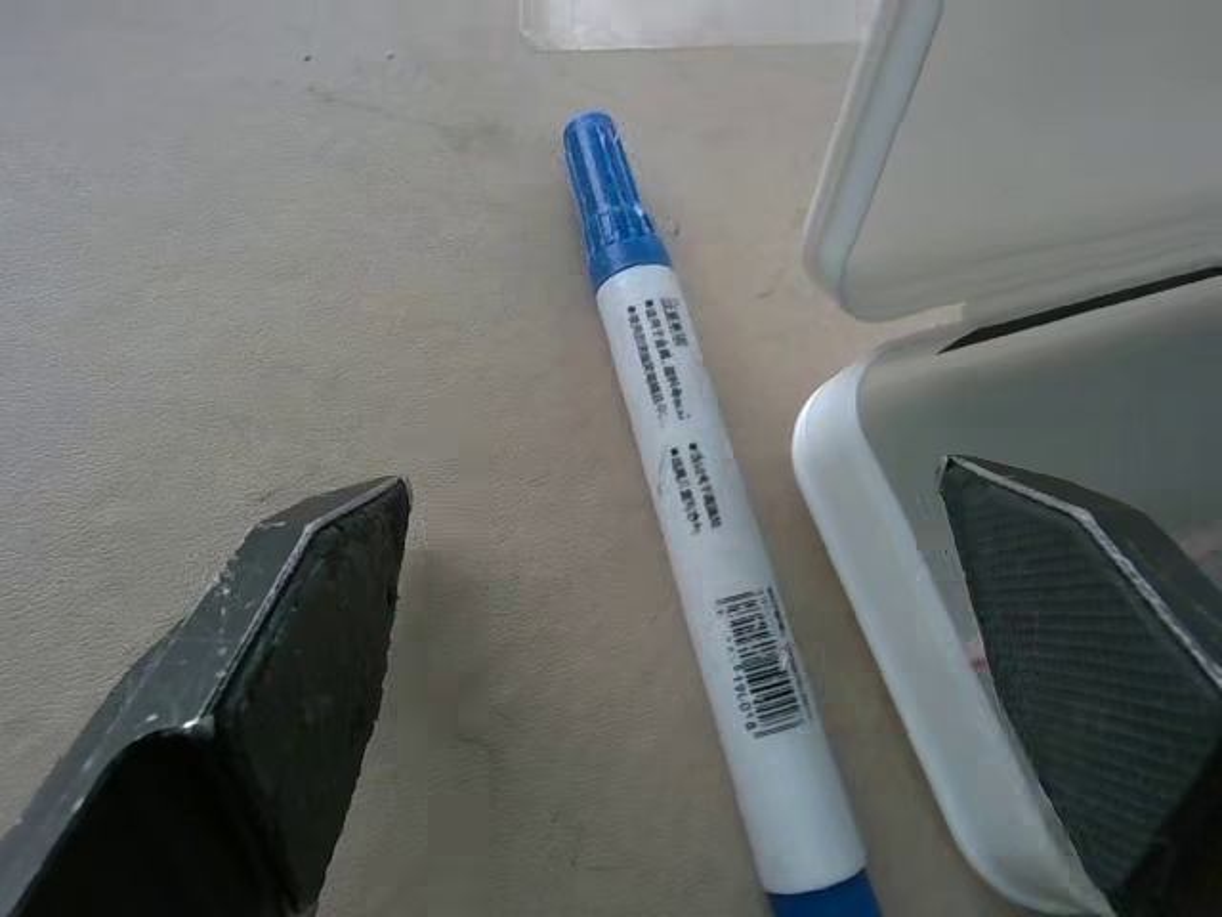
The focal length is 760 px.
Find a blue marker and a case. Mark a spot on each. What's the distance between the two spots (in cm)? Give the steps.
Blue marker: at (701, 556), depth ≈ 10.6 cm
Case: at (900, 575), depth ≈ 10.3 cm
Offset in the image plane ≈ 2.7 cm
Depth offset = 10.6 - 10.3 = 0.3 cm
Total distance = √(offset in the image plane² + depth offset²) = √(2.7² + 0.3²) = 2.7 cm
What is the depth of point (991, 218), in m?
0.10
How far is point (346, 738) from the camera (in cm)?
7.3
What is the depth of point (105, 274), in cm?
11.9
